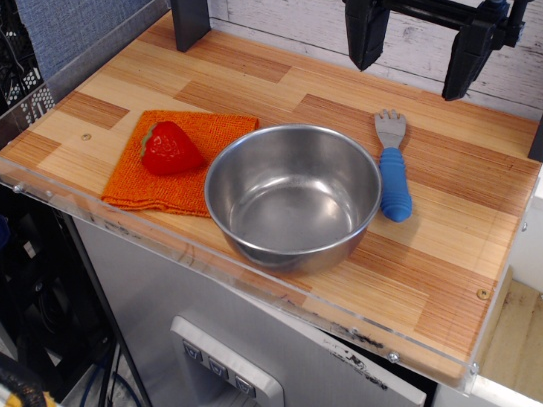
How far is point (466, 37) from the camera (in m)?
0.300
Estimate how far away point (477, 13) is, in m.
0.306
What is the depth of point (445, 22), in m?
0.312
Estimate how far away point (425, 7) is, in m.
0.313
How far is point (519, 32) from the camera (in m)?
0.299
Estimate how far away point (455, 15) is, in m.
0.307
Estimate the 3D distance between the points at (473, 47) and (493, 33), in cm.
1.2
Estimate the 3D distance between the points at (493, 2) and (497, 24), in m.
0.011
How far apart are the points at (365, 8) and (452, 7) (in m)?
0.045
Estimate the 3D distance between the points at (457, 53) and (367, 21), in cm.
5.2
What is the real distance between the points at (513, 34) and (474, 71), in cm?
2.6
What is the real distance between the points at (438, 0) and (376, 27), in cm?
4.1
